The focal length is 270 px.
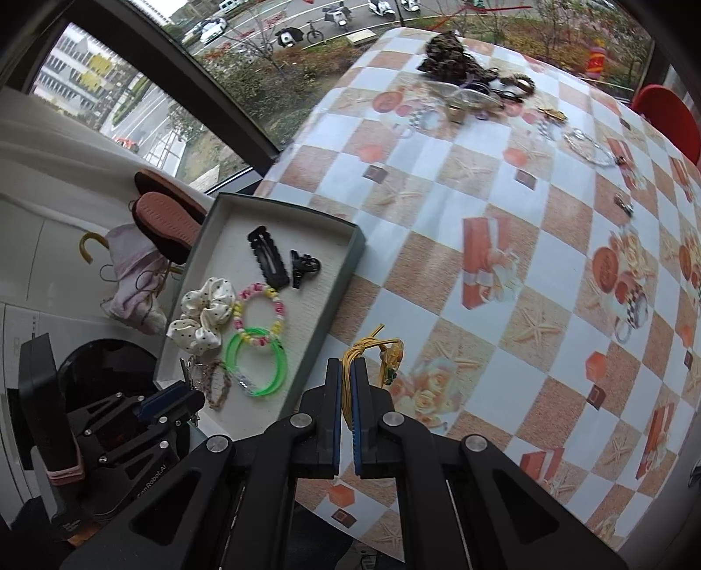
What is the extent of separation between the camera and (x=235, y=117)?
0.581 m

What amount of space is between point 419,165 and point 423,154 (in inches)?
0.65

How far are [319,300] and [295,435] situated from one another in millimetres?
216

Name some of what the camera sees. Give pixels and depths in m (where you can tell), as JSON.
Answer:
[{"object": "red chair", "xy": [666, 114]}, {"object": "yellow cord bracelet", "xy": [373, 351]}, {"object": "tray", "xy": [346, 272], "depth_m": 0.257}]

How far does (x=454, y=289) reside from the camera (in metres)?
0.244

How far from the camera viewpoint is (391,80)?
0.308 metres

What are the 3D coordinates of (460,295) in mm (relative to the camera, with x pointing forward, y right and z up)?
(241, 111, 4)

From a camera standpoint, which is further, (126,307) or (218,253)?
(126,307)

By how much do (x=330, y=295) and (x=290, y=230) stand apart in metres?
0.112

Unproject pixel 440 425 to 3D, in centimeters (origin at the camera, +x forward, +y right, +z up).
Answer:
(22.5, 9.2, -12.0)

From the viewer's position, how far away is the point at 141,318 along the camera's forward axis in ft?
1.652

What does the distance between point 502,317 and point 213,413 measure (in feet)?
1.173

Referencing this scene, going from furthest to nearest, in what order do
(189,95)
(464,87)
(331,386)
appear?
(189,95) → (464,87) → (331,386)

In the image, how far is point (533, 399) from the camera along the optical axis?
19.8 cm

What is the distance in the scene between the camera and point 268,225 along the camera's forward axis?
318mm

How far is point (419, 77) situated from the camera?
29.6 cm

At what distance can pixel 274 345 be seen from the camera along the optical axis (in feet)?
0.909

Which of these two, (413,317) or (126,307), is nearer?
(413,317)
